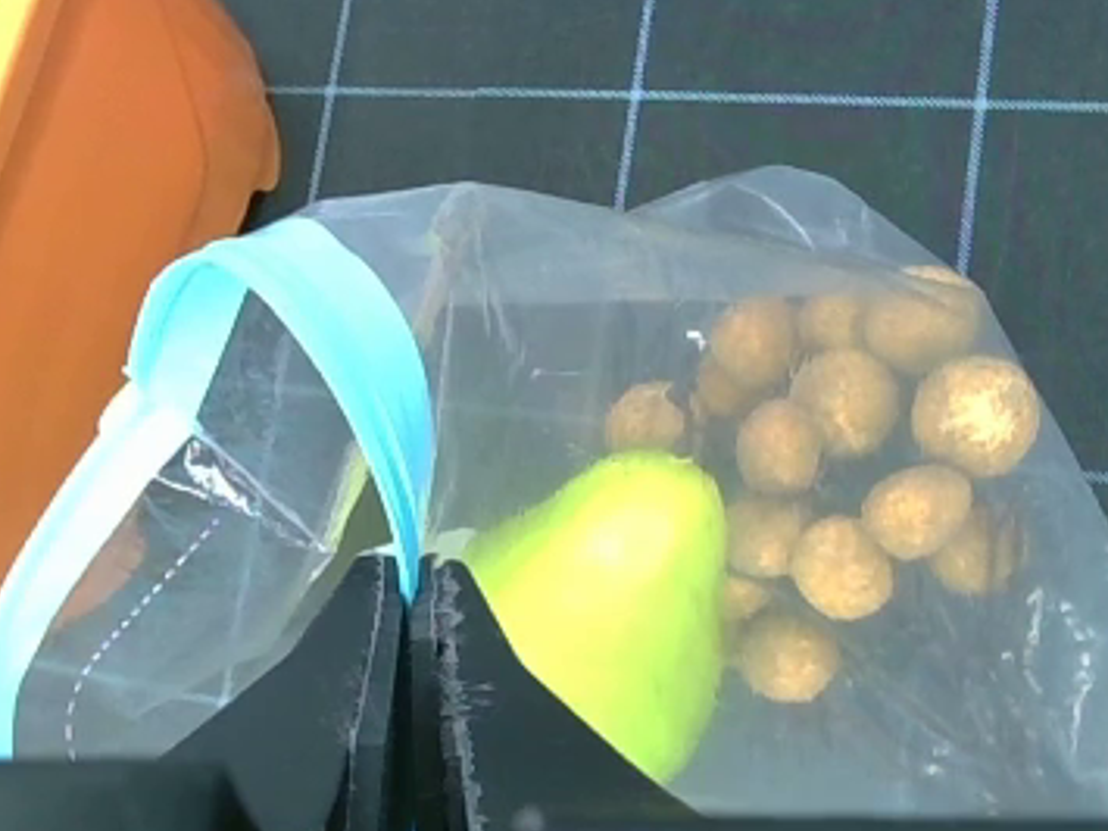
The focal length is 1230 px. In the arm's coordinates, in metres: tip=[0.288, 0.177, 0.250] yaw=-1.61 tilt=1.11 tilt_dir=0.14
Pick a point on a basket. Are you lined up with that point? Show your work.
Basket: pixel (107, 129)
Where the gripper would land, going straight down: (681, 647)
Offset right in the image ≈ -0.125 m
Offset up in the image ≈ 0.128 m
Image right, in the arm's axes = (cos(yaw), sin(yaw)) = (cos(-1.61), sin(-1.61)) = (-0.039, -0.999)
Image up, in the arm's axes = (-sin(yaw), cos(yaw)) = (0.999, -0.039)
Move = offset right · image right + offset up · image up = -0.125 · (-0.039, -0.999) + 0.128 · (0.999, -0.039) = (0.133, 0.120) m
Target = tip + move = (0.288, 0.177) + (0.133, 0.120) = (0.421, 0.297) m
Distance to move = √(0.133² + 0.120²) = 0.179 m
Lined up (within 0.02 m)? 0.179 ≥ 0.02, so no
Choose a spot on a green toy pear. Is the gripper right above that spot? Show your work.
Green toy pear: pixel (600, 582)
Where the gripper would land, going straight down: (681, 647)
Offset right in the image ≈ 0.001 m
Offset up in the image ≈ 0.010 m
Image right, in the arm's axes = (cos(yaw), sin(yaw)) = (cos(-1.61), sin(-1.61)) = (-0.039, -0.999)
Image up, in the arm's axes = (-sin(yaw), cos(yaw)) = (0.999, -0.039)
Move = offset right · image right + offset up · image up = 0.001 · (-0.039, -0.999) + 0.010 · (0.999, -0.039) = (0.010, -0.001) m
Target = tip + move = (0.288, 0.177) + (0.010, -0.001) = (0.298, 0.176) m
Distance to move = √(0.010² + (-0.001)²) = 0.010 m
Lined up (within 0.02 m)? 0.010 < 0.02, so yes
